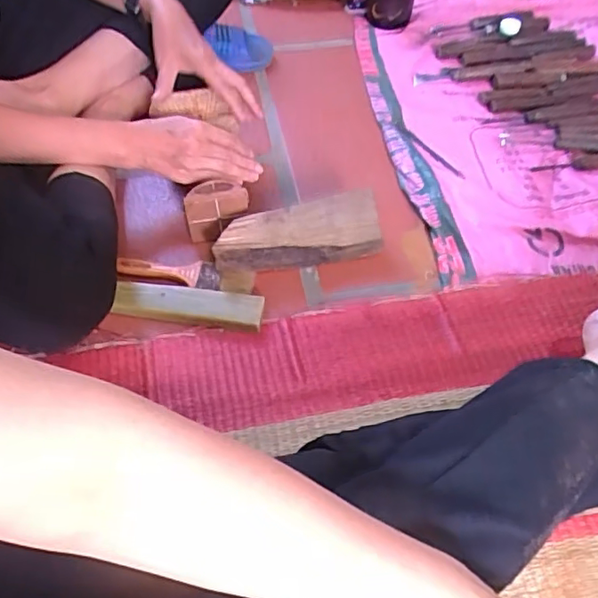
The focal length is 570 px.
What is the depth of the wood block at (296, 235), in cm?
66.3
